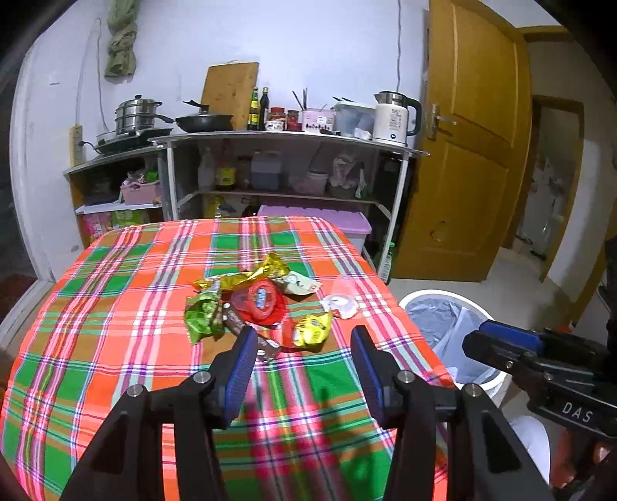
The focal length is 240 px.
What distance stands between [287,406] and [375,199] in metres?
1.233

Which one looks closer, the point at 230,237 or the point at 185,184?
the point at 230,237

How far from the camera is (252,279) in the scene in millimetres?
272

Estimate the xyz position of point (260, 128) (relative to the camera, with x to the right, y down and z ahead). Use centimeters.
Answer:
(-24.2, -75.6, 109.1)

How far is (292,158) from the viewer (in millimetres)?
1246

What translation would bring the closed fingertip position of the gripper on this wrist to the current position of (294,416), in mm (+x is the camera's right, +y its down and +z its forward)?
(-10, 94, 49)

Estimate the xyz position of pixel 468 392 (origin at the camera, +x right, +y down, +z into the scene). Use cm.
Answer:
(5.8, 4.4, 6.1)

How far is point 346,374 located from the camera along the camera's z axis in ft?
0.728

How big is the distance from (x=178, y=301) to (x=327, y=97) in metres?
1.174

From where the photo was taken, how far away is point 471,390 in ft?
0.203

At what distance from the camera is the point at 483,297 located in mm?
1229

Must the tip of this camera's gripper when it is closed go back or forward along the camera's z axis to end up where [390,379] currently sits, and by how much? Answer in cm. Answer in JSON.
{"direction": "back", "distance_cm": 5.4}

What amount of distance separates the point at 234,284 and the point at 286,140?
115.7 cm

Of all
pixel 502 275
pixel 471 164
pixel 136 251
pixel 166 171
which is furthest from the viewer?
pixel 502 275

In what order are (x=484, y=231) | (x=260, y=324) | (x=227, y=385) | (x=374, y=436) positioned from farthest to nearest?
(x=484, y=231) → (x=260, y=324) → (x=374, y=436) → (x=227, y=385)

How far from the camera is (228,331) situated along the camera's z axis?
255mm

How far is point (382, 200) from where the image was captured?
1.217m

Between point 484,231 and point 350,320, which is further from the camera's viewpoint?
point 484,231

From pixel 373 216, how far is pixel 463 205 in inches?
21.59

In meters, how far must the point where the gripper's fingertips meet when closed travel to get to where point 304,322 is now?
0.119

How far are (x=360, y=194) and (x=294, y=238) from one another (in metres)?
0.889

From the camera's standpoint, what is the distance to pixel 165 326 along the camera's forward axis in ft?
0.797

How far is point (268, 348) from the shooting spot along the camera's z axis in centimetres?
23.8

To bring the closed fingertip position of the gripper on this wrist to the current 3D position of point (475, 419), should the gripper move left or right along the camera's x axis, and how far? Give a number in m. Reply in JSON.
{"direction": "right", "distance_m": 0.053}

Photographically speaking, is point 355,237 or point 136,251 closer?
point 136,251

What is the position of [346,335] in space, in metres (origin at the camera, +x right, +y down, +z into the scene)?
(0.047, 0.077, 0.266)

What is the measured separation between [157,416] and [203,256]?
1.158ft
